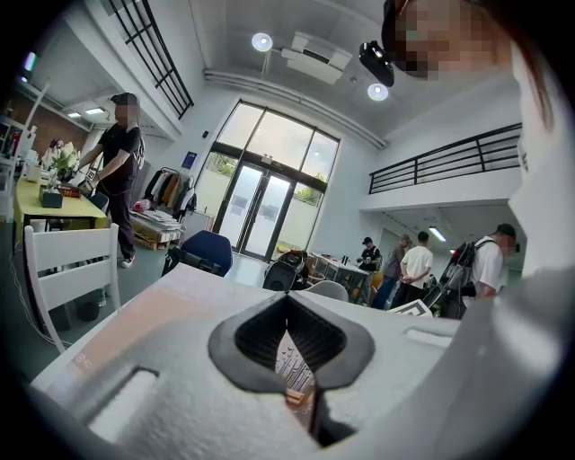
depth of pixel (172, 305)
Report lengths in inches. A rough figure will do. Roughly 11 inches
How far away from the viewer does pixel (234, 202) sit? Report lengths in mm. Roughly 3469 millimetres
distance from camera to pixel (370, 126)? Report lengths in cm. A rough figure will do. Roughly 335 centimetres
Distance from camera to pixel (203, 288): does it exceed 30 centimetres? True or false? True
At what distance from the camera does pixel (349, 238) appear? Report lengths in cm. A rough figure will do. Roughly 383 centimetres
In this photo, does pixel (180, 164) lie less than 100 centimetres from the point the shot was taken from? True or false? False
